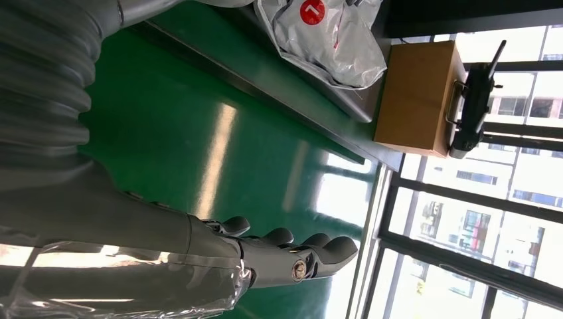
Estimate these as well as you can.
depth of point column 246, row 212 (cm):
36.4
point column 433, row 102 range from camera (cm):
46.5
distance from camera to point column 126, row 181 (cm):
24.4
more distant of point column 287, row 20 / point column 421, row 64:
point column 421, row 64
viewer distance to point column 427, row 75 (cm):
47.4
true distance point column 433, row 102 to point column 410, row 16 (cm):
14.9
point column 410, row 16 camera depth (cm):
37.8
